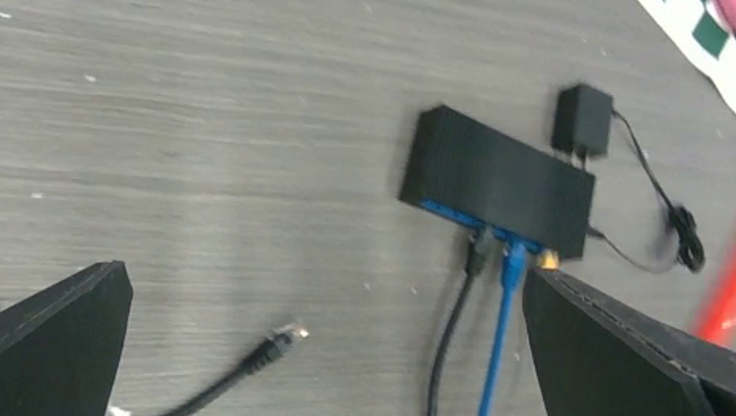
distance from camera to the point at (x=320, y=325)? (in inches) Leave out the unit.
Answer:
16.8
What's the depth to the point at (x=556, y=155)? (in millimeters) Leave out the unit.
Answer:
528
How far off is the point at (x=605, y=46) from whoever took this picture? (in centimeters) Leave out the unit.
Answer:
56.8
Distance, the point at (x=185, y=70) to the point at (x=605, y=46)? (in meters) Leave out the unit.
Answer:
0.348
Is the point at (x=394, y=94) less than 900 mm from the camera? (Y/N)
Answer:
Y
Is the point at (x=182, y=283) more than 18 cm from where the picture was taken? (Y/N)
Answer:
Y
